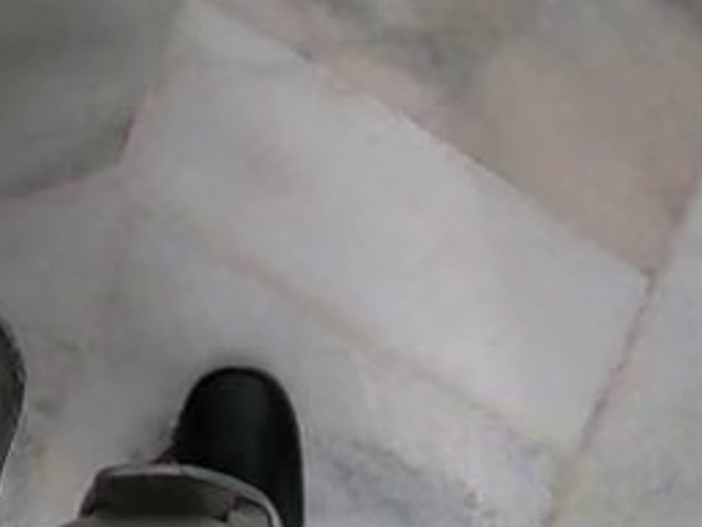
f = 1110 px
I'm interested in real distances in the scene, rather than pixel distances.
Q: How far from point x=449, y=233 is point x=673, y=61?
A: About 14.7 cm
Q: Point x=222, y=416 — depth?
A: About 54.2 cm
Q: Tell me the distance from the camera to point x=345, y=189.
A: About 58.7 cm
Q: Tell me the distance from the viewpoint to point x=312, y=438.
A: About 58.9 cm
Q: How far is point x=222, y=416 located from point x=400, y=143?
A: About 17.3 cm
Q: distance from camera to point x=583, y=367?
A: About 60.5 cm
